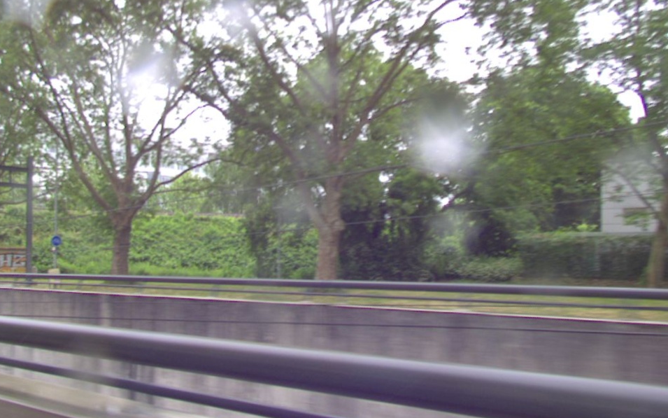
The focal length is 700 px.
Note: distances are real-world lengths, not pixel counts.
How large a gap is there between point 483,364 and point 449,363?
542mm

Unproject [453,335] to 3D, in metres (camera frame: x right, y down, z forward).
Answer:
(1.75, 1.82, 10.49)

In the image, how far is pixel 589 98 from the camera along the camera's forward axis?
115ft

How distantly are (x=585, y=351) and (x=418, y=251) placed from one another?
32.4 meters

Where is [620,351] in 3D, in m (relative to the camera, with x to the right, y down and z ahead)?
(3.60, 1.76, 9.13)

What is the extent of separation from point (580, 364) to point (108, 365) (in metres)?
10.3

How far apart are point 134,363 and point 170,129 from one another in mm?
26705

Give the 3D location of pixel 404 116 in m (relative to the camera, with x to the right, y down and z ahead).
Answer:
(4.81, -6.23, 49.75)

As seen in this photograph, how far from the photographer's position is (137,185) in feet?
136

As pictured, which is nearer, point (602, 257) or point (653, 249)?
point (653, 249)

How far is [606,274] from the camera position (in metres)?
39.9

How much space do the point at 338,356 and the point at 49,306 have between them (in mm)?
8908

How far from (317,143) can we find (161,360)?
1697cm

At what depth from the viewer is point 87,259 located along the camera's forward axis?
187ft

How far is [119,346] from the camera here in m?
15.2

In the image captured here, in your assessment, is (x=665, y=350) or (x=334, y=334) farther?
(x=334, y=334)

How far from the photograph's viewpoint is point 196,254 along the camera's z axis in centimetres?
6149

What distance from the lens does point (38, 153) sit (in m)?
50.6

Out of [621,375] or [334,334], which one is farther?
[334,334]

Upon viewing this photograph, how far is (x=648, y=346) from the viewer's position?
9.00m

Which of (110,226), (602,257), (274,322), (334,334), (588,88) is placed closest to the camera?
(334,334)

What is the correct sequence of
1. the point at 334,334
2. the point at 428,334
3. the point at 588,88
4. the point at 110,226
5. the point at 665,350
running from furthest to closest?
the point at 110,226 > the point at 588,88 > the point at 334,334 > the point at 428,334 > the point at 665,350

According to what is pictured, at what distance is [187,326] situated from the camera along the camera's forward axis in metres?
13.9
